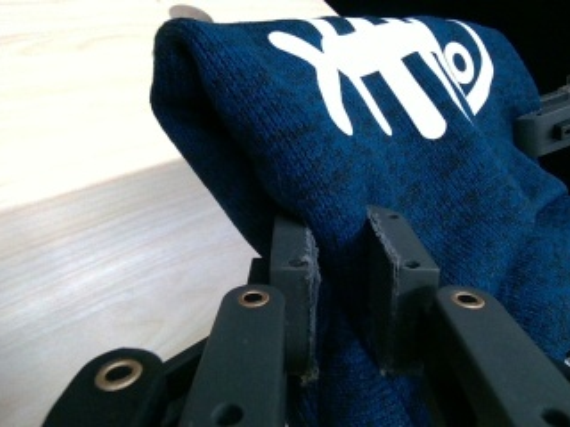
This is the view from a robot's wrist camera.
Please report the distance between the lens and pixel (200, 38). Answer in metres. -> Pixel (200, 38) sits about 0.088 metres away.
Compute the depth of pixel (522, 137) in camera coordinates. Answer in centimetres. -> Depth: 20.1 centimetres.
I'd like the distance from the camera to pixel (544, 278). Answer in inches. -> Maybe 5.7 inches.
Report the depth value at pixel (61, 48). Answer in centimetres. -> Approximately 34.4 centimetres.
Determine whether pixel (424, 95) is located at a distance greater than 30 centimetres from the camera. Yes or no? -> no
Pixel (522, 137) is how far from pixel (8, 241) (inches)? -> Close to 12.0 inches.
